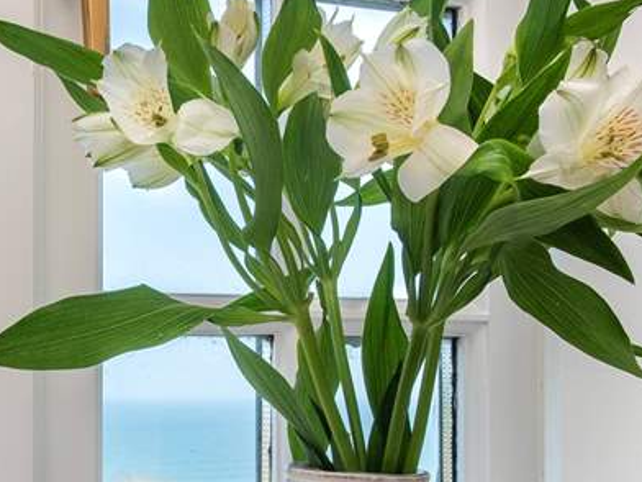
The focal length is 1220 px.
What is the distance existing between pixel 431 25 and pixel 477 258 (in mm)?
154

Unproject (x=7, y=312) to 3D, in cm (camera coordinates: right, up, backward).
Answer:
(-24, -5, -91)

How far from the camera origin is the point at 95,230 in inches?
39.3

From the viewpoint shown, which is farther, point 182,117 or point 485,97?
point 485,97

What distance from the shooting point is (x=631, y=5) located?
807mm

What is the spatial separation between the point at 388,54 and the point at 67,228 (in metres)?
0.37

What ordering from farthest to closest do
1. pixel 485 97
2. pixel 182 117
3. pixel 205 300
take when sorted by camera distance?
1. pixel 205 300
2. pixel 485 97
3. pixel 182 117

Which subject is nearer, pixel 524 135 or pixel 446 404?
pixel 524 135

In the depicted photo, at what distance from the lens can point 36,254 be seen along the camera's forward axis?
943 millimetres

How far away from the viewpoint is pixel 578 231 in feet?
2.67

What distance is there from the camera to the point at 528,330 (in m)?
1.24

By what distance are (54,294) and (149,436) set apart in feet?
0.54

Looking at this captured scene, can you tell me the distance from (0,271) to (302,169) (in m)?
0.29

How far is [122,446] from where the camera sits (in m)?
1.04

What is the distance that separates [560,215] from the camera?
73 cm

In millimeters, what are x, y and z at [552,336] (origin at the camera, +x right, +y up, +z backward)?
(209, -91, -1188)

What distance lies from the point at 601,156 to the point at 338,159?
15cm

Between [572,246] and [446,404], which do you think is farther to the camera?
[446,404]

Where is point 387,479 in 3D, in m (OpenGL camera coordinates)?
(0.04, -0.15, -0.78)

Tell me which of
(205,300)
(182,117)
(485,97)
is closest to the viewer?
(182,117)

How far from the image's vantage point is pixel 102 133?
0.77 meters

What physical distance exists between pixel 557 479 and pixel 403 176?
1.84 ft

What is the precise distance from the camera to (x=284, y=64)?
2.54 ft
